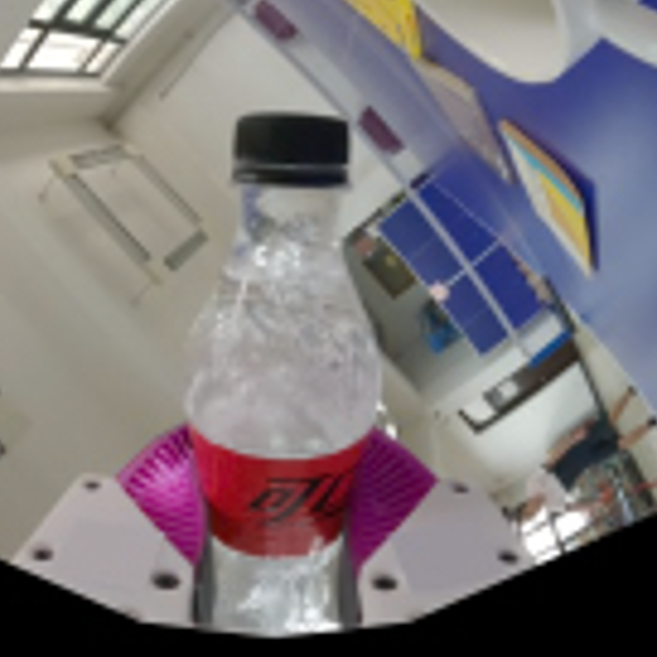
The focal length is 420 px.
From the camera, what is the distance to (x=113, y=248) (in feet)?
13.558

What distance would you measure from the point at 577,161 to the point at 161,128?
6663 millimetres

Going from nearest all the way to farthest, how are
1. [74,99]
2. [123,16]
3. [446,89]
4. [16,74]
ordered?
1. [446,89]
2. [16,74]
3. [123,16]
4. [74,99]

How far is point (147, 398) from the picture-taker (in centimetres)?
303.2

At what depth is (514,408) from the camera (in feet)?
26.796

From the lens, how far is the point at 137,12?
12.736 feet

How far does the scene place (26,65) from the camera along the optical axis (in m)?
2.999

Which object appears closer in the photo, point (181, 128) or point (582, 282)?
point (582, 282)

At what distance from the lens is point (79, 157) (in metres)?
3.666

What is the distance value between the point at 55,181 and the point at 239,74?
312.0 centimetres

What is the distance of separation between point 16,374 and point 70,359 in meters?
0.504

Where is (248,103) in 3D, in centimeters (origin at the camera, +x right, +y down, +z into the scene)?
(-111.1, -324.0, 544.0)

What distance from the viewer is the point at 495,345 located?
6.975 m

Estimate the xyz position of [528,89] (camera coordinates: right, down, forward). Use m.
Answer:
(0.179, -0.190, 0.286)

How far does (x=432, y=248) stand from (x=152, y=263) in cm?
405.6

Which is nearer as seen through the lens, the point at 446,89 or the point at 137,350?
the point at 446,89

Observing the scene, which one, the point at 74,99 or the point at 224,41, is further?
the point at 224,41

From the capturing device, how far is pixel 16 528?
1.849m

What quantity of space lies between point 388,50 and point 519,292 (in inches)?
232.33

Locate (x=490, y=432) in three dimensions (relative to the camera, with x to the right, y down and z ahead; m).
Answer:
(3.513, 2.340, 8.494)

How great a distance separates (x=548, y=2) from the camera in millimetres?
94

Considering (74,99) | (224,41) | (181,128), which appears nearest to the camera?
(74,99)

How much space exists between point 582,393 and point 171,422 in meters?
8.404
